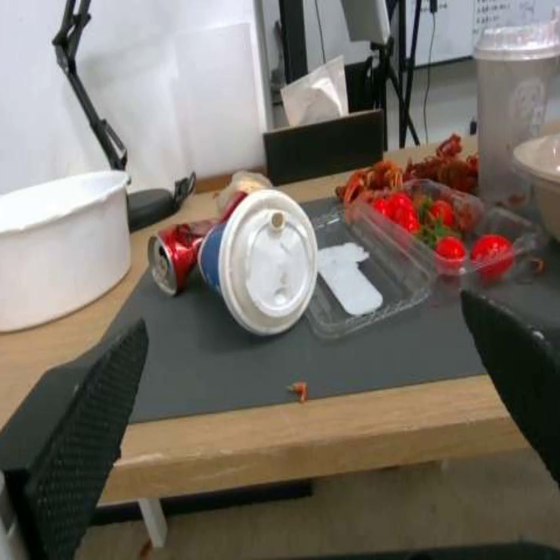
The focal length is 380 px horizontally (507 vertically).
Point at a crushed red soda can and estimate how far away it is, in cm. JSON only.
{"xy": [173, 250], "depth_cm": 39.9}
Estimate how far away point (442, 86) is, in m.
2.596
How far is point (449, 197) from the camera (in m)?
0.436
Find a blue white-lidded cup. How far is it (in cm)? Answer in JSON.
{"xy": [259, 255], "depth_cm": 29.9}
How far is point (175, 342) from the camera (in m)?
0.342
